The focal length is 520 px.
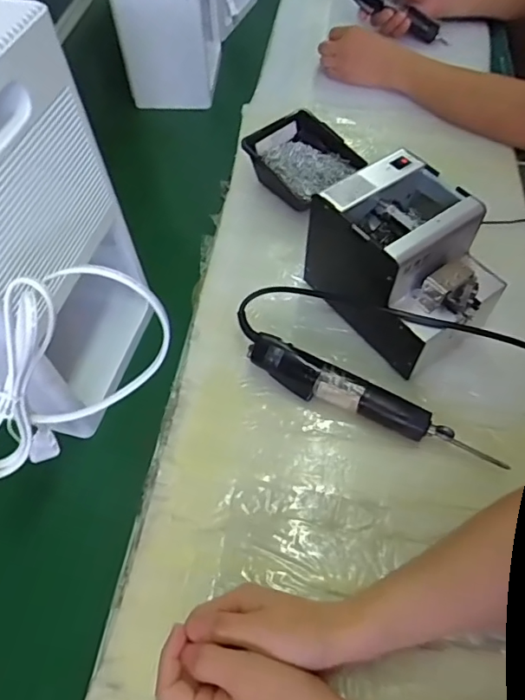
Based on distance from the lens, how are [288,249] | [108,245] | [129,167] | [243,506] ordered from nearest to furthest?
[243,506] < [108,245] < [288,249] < [129,167]

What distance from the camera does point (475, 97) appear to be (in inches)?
29.92

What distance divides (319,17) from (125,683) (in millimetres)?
1109

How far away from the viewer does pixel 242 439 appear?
0.537 meters

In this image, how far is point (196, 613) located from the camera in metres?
0.400

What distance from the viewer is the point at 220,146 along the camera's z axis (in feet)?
3.188

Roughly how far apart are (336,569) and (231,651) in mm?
136

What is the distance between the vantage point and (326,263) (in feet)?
1.922

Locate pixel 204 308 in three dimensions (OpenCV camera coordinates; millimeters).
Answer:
(-71, -50, 633)

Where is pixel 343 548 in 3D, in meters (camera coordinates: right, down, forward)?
(0.075, 0.183, 0.478)

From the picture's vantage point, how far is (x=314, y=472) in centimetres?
51.6

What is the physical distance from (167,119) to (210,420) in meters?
0.607

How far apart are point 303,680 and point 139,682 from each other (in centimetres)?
14.9

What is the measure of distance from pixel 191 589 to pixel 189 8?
80.1 cm

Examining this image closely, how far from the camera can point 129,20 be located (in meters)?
0.791

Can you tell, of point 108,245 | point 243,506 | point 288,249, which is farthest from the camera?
point 288,249

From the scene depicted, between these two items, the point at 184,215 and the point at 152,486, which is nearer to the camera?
the point at 152,486

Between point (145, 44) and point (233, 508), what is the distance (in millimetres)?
725

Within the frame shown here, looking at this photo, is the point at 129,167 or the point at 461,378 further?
the point at 129,167

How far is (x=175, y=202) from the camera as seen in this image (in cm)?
96.8

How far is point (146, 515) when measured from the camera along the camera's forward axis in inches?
19.25

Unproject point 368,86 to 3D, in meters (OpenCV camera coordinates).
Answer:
(0.174, -0.433, 0.851)

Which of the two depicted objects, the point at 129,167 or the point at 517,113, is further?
the point at 129,167
